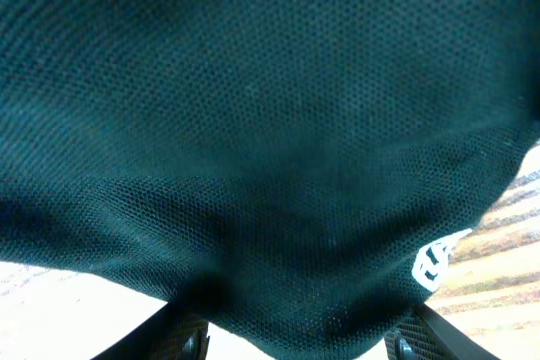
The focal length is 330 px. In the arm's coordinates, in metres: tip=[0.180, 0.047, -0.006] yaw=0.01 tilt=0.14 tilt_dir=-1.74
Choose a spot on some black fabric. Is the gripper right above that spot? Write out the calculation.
Black fabric: pixel (241, 145)
Where the gripper would land: (301, 298)
Offset right in the picture: about -0.014 m
Offset up in the picture: about 0.048 m
Picture right, in the arm's axes = (cos(yaw), sin(yaw)) = (cos(0.01), sin(0.01)) = (1.000, 0.010)
Picture up, in the arm's axes = (-sin(yaw), cos(yaw)) = (-0.010, 1.000)
Move = offset right * picture right + offset up * picture up = -0.014 * (1.000, 0.010) + 0.048 * (-0.010, 1.000) = (-0.014, 0.048) m
Target = tip + move = (0.180, 0.047) + (-0.014, 0.048) = (0.166, 0.095) m
Distance to move = sqrt((-0.014)^2 + 0.048^2) = 0.050 m
Lined up (within 0.02 m)? 0.050 >= 0.02, so no
